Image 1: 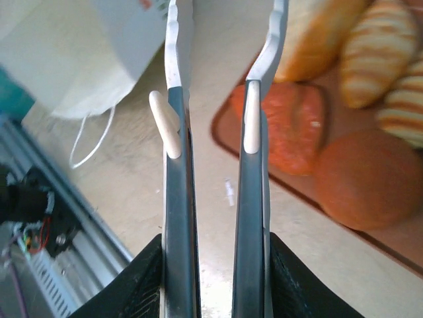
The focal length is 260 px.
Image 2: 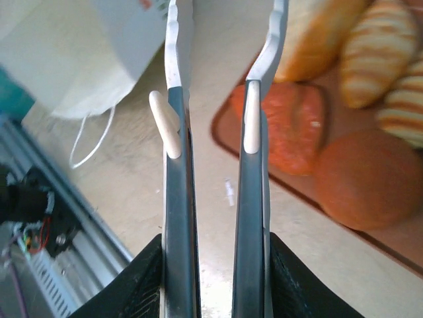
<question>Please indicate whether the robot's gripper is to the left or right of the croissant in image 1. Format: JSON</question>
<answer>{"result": "left"}</answer>
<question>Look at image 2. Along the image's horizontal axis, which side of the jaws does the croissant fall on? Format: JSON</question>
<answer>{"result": "right"}</answer>
